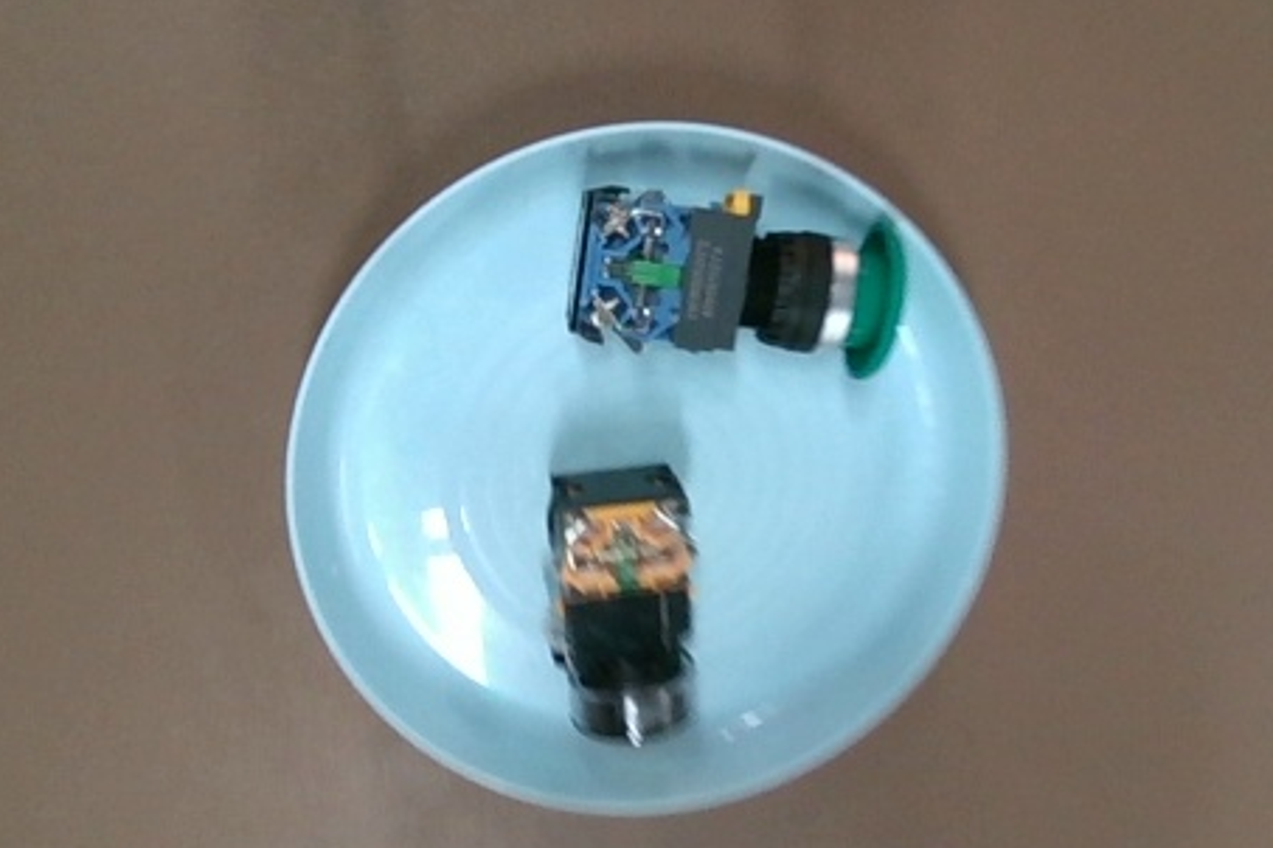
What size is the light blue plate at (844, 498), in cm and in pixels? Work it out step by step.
Physical span: about 18.5 cm
Opposite edges: (290, 468), (1004, 468)
Span in pixels = 1004 - 290 = 714 px
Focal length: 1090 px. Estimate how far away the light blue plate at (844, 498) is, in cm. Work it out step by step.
Depth = focal length * physical span / span in pixels = 1090 * 18.5 / 714 = 28.2 cm
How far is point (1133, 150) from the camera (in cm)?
29.1
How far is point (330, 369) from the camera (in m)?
0.261
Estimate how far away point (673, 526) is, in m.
0.278
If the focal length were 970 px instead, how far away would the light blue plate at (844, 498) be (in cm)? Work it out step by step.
Depth = focal length * physical span / span in pixels = 970 * 18.5 / 714 = 25.1 cm
